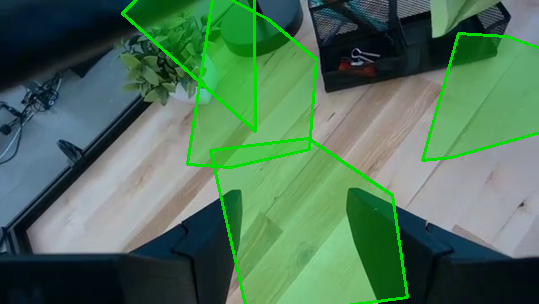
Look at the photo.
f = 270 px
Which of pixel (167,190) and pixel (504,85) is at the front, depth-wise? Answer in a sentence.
Of the two, pixel (167,190) and pixel (504,85), the one nearest the camera is pixel (504,85).
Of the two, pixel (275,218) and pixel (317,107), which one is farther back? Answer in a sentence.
Between pixel (275,218) and pixel (317,107), the greater distance from the camera belongs to pixel (317,107).
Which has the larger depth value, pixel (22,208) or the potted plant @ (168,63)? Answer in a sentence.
Comparing pixel (22,208) with the potted plant @ (168,63), the object at greater depth is pixel (22,208).
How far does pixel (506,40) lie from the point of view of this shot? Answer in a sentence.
The distance between the lens and pixel (506,40) is 33.7 centimeters.
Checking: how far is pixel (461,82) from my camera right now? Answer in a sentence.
The camera sees pixel (461,82) at a depth of 33.1 centimeters.
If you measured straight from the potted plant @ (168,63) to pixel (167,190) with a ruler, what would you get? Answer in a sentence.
A string stretched from the potted plant @ (168,63) to pixel (167,190) would measure 18.1 centimeters.
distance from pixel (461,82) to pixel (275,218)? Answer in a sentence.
The straight-line distance between pixel (461,82) and pixel (275,218) is 28.2 centimeters.
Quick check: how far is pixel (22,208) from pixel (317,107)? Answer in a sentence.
From pixel (22,208) to pixel (317,107) it is 53.8 centimeters.
